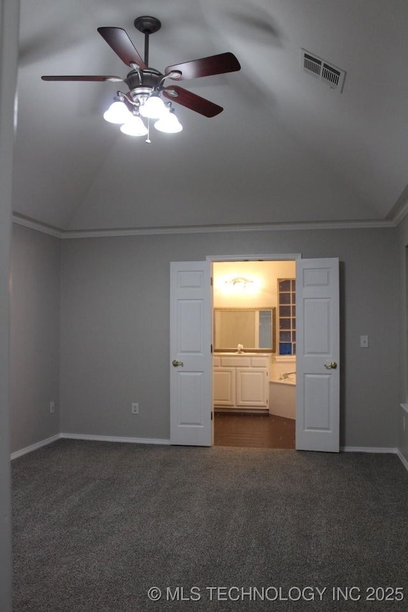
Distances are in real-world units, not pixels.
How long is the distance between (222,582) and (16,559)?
49.0 inches

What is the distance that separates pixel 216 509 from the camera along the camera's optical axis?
3545 millimetres

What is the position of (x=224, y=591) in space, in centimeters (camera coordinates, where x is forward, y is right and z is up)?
(247, 11, -152)

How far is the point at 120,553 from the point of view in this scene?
2.85 meters

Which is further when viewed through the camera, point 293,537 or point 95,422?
point 95,422

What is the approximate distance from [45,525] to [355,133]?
3.61m

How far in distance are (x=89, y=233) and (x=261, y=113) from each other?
2.64 m

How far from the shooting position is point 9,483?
0.49 metres

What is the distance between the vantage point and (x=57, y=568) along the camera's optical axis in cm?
268

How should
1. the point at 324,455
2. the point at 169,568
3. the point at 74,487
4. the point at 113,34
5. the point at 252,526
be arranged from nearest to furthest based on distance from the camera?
the point at 113,34 < the point at 169,568 < the point at 252,526 < the point at 74,487 < the point at 324,455

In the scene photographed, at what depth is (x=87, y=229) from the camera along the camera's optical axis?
18.5 feet

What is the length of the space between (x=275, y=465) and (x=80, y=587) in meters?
2.52

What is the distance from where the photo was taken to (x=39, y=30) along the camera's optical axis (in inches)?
120

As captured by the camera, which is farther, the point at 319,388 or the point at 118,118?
the point at 319,388

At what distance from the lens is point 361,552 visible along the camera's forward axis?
2.87 metres

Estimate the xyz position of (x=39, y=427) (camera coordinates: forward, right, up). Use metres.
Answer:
(5.29, -1.87, -1.38)

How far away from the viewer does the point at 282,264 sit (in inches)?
313

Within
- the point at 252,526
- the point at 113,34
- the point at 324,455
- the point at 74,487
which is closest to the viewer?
the point at 113,34

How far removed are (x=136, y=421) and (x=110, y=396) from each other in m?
0.44

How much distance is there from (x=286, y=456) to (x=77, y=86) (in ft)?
13.1

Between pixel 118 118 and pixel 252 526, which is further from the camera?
pixel 252 526

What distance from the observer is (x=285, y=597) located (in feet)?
7.93

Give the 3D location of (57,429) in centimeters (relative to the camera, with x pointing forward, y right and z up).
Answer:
(567, -179, -152)
